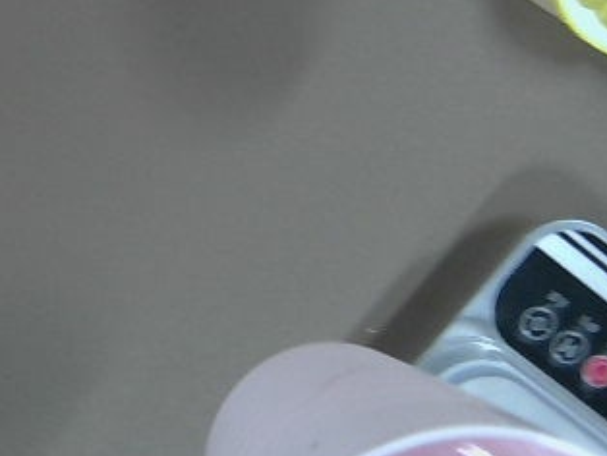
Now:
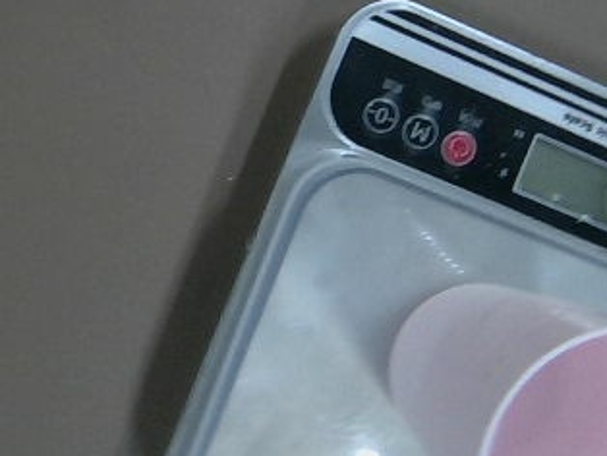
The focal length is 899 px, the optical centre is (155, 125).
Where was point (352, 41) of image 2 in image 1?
[534, 250]
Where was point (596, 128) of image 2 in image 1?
out of view
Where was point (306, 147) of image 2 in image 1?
[458, 332]
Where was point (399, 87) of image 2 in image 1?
[562, 302]
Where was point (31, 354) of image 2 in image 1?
[151, 430]
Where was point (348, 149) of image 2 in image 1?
[496, 345]
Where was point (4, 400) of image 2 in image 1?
out of view
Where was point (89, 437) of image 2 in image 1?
out of view
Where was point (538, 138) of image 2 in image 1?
out of view
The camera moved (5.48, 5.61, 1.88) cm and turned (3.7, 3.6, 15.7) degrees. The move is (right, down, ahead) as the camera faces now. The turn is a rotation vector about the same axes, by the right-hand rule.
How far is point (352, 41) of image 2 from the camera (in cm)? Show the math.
In image 1: (534, 250)
Lens distortion: small
With the camera's turn undone = (534, 250) rotated by (-3.7, -3.6, -15.7) degrees = (499, 207)
Parallax in y = 207 − 41 = 166 px
Pixels from centre = 207 − 125 = 82 px
Depth = (focal length × move down − pixels from centre × move ahead) / parallax = (899 × 5.61 − 82 × 1.88) / 166 = (5043.39 − 154.16) / 166 = 4889.23 / 166 = 29.5 cm
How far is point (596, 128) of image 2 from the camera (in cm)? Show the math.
In image 1: out of view, so can't triangulate
Depth by eye ≈ 30.6 cm
